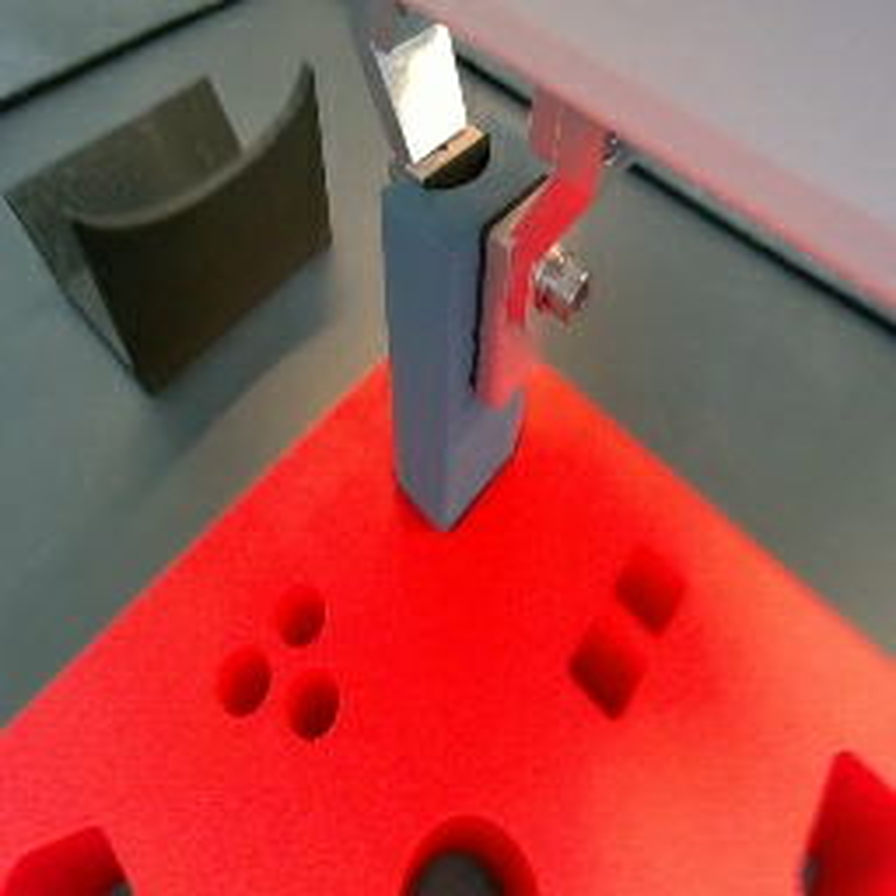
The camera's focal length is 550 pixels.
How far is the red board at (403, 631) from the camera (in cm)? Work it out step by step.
Physical size ~ 21.9 cm
Edges: (110, 631), (852, 631)
Size in the image = 852 - 110 = 742 px
Depth = focal length * physical size / size in the image = 550 * 21.9 / 742 = 16.2 cm
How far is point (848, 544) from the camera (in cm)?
23.4
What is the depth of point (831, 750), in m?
0.15
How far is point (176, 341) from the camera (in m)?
0.26
